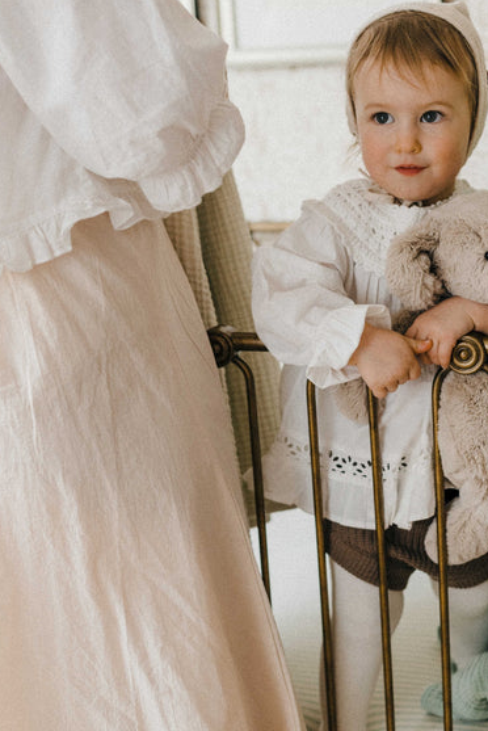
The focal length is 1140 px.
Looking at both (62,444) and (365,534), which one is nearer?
(62,444)

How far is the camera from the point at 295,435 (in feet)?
3.89

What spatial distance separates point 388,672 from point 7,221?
0.58 metres

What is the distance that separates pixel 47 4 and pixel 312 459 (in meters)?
0.51

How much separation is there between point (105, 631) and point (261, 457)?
1.08 ft

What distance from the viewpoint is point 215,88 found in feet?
2.86

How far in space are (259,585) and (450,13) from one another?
1.98ft

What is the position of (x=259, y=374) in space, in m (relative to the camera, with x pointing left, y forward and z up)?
(-0.02, 1.24, -0.01)

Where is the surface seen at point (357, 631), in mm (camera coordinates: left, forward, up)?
(-122, 1216, -286)

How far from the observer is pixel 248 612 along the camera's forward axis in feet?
3.50

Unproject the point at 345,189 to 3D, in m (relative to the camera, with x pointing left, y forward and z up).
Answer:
(-0.11, 1.17, 0.18)

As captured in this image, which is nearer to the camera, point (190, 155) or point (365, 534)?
point (190, 155)

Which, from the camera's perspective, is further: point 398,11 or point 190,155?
point 398,11

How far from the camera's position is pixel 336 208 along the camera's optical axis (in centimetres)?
116

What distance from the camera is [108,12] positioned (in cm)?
81

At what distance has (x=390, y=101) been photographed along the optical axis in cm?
113

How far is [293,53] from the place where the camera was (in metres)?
1.81

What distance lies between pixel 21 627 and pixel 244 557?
214 mm

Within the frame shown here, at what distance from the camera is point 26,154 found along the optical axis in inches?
34.1

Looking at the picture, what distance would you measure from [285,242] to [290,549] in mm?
638

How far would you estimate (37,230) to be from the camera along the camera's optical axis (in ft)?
2.86
